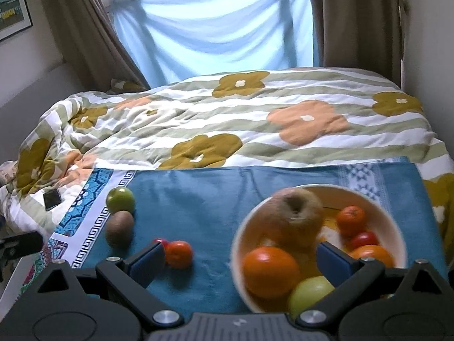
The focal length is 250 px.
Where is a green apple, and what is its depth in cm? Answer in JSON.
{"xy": [311, 294], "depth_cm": 21.0}
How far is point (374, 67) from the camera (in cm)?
119.5
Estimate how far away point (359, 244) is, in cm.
26.1
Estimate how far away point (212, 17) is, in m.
1.319
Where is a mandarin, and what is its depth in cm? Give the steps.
Location: (178, 254)
Edge pixels: (179, 240), (179, 269)
Size in the image = 269 - 240 = 29 px
True size ≈ 3.7 cm
Distance from the camera = focal length · true size / size in the image = 250 · 3.7 / 29 = 31.9 cm
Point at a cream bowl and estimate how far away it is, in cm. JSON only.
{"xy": [386, 214], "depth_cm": 27.2}
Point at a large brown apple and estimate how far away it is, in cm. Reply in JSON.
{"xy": [292, 217], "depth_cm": 26.6}
